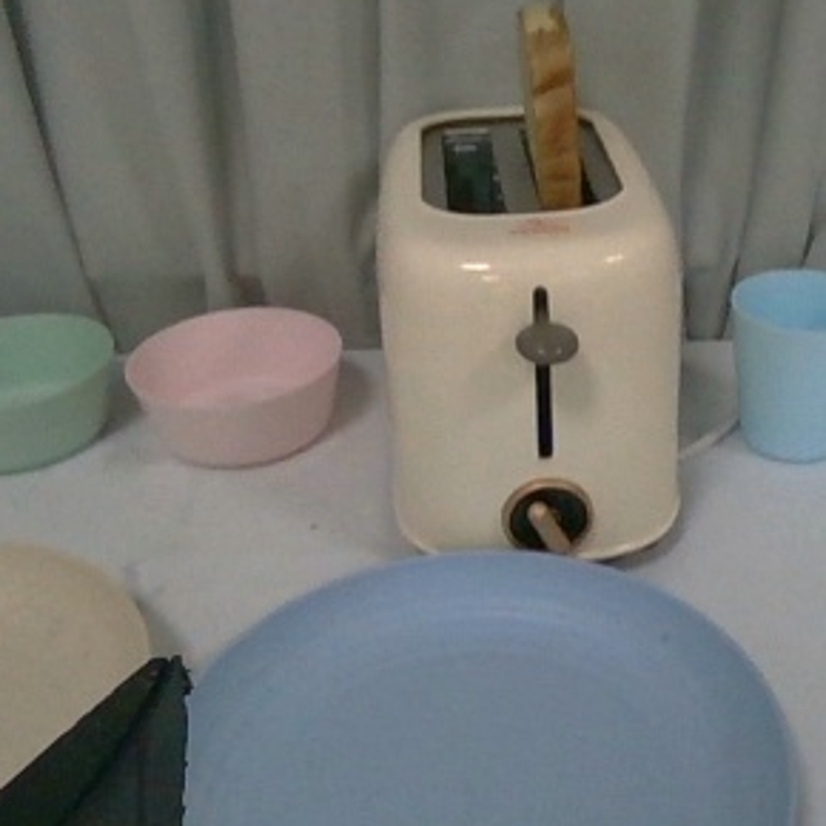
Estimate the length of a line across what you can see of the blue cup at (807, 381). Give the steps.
True span ≈ 10.6 cm
Opposite edges: (807, 272), (807, 459)
Apparent span = 459 - 272 = 187 px
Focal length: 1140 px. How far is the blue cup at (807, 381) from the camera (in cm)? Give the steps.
Distance from the camera = focal length × true span / apparent span = 1140 × 10.6 / 187 = 64.6 cm
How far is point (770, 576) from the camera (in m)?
0.525
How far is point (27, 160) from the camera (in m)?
0.639
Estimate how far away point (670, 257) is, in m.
0.470
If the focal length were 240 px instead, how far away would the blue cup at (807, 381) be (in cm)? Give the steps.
Distance from the camera = focal length × true span / apparent span = 240 × 10.6 / 187 = 13.6 cm
